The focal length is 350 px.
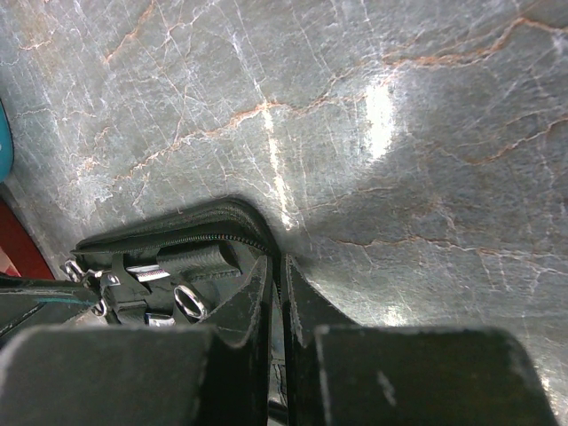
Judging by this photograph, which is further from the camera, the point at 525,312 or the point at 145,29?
the point at 145,29

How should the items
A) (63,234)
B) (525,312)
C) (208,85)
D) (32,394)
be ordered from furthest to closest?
(63,234)
(208,85)
(525,312)
(32,394)

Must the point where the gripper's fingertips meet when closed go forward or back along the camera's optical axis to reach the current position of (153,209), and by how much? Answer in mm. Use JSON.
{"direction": "forward", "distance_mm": 48}

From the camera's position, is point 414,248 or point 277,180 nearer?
point 414,248

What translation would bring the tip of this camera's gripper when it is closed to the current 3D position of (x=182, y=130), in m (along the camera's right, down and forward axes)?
(-0.042, -0.057, 0.004)

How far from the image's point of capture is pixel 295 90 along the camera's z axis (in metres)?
0.113

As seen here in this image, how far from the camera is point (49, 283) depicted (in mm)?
274

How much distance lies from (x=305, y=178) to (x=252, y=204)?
32 millimetres

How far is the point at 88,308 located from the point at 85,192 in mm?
95

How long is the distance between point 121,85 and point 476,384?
179 millimetres

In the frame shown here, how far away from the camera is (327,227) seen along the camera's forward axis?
0.132 metres

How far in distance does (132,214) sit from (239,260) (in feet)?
0.294

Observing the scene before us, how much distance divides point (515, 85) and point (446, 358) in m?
0.076

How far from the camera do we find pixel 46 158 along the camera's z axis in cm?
25.0

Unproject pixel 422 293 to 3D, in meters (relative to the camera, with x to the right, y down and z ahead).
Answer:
(0.049, 0.028, 0.121)

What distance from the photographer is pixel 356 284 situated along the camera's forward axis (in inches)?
5.38

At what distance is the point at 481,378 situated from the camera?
31 millimetres

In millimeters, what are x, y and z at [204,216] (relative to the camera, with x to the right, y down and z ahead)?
(-36, 1, 162)

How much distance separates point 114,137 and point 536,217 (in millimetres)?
190

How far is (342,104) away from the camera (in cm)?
10.6

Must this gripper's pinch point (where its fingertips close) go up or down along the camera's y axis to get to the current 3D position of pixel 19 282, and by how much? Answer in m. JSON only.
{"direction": "down", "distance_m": 0.033}

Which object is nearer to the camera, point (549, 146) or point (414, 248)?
point (549, 146)

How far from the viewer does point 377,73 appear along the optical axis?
9.6 centimetres

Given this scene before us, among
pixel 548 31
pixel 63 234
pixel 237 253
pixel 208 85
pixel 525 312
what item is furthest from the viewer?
pixel 63 234

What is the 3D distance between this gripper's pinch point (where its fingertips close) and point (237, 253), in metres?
0.023

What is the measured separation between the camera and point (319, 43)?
0.334 ft

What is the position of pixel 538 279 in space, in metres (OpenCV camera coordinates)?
(0.072, 0.018, 0.097)
